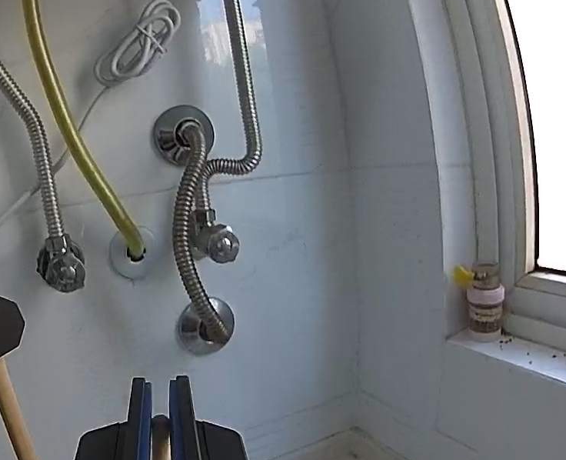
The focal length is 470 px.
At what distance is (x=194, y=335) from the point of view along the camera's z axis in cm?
49.6

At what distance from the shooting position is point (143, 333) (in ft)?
1.551

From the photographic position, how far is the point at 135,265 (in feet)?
1.513

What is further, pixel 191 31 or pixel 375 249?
pixel 375 249

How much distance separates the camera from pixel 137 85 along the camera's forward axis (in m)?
0.452

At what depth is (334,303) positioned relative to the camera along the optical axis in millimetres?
604

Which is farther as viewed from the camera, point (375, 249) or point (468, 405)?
point (375, 249)

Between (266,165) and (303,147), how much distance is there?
0.057 m

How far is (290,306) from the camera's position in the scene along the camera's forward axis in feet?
1.864

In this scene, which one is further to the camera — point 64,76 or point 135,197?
point 135,197

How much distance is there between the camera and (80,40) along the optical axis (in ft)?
1.362

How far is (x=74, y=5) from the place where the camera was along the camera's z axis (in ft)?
1.342

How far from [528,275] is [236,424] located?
15.25 inches

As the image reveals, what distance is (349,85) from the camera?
0.574m

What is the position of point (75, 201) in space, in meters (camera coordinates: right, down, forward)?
(-0.198, -0.030, 0.425)

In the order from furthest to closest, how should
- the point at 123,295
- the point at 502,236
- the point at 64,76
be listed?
1. the point at 502,236
2. the point at 123,295
3. the point at 64,76

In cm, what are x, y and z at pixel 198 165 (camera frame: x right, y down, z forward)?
(-7.4, -5.8, 41.2)

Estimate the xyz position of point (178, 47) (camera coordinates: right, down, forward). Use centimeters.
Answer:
(-10.3, -19.7, 47.2)

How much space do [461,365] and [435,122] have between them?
25.4 cm

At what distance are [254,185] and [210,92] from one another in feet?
0.372

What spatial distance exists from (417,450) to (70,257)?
0.473m

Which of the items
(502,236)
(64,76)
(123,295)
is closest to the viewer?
(64,76)

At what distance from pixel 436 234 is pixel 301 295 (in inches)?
7.17
